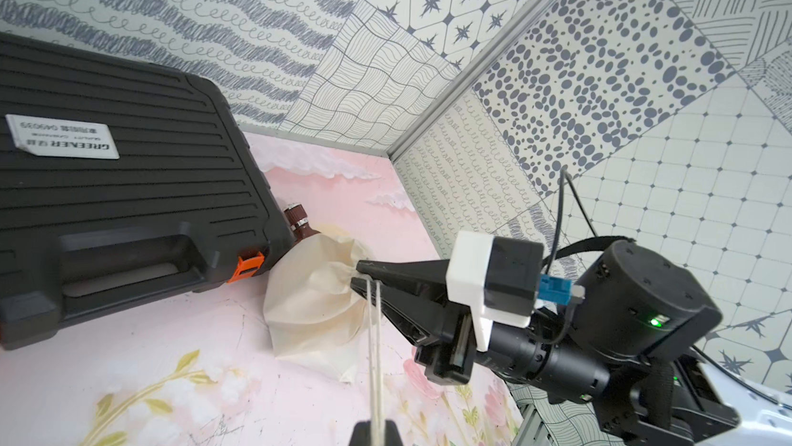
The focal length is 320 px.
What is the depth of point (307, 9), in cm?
47.6
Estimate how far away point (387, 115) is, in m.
0.803
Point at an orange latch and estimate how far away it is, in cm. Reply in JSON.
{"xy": [249, 266], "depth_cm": 39.0}
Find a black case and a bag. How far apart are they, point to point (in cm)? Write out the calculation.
Black case: at (34, 224), depth ≈ 25.2 cm
Bag: at (319, 323), depth ≈ 36.5 cm
Difference across the image ≈ 22.6 cm
Depth difference = 36.5 − 25.2 = 11.3 cm
Straight-line distance = √(difference across the image² + depth difference²) = √(22.6² + 11.3²) = 25.3 cm
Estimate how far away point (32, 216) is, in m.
0.255
